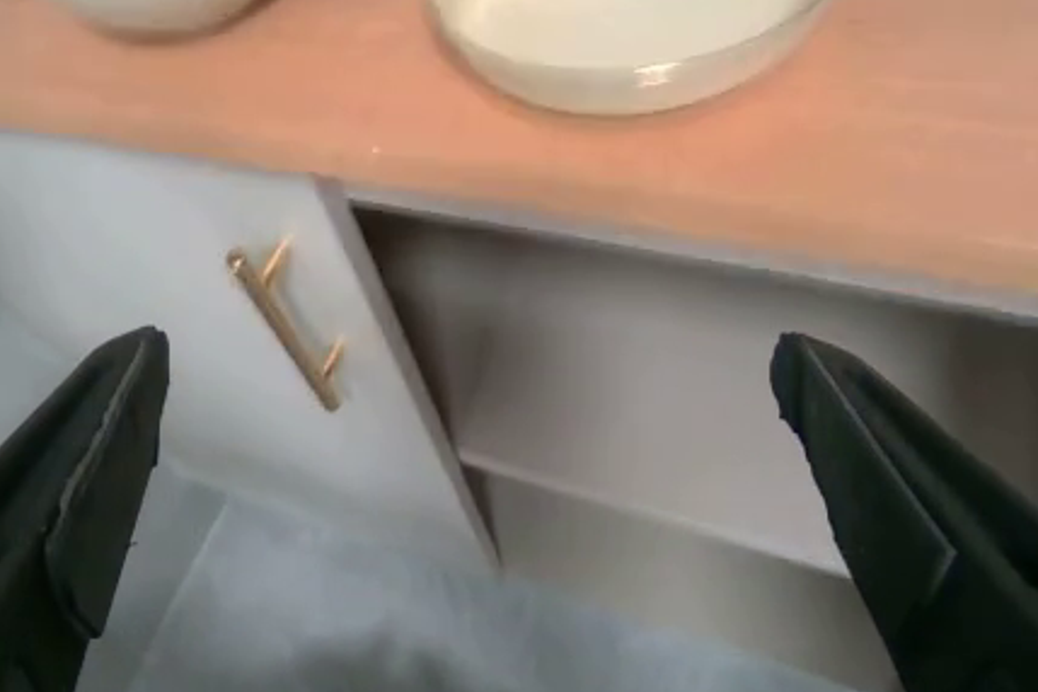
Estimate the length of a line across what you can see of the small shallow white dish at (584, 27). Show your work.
Real span ≈ 12.7 cm
Edge pixels: (441, 27), (809, 27)
Apparent span = 809 − 441 = 368 px
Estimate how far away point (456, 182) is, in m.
0.298
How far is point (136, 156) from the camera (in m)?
0.392
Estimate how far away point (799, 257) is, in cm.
26.5
